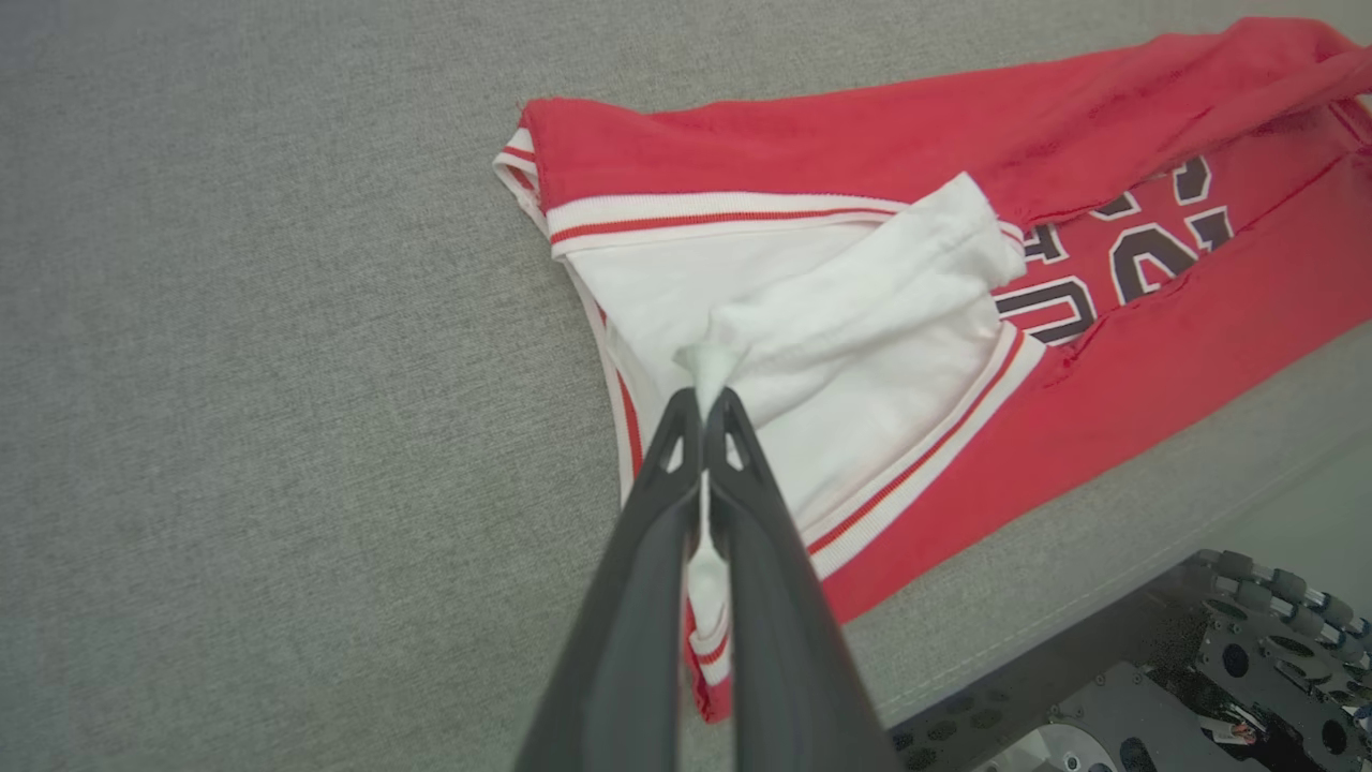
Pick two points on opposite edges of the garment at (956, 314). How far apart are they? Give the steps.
Physical size: about 18.2 cm
Opposite edges: (930, 80), (982, 537)
Size in the image = sqrt((982 - 930)^2 + (537 - 80)^2) = 460 px
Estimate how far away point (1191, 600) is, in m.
0.375
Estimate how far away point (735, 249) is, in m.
0.176
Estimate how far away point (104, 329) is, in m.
0.156
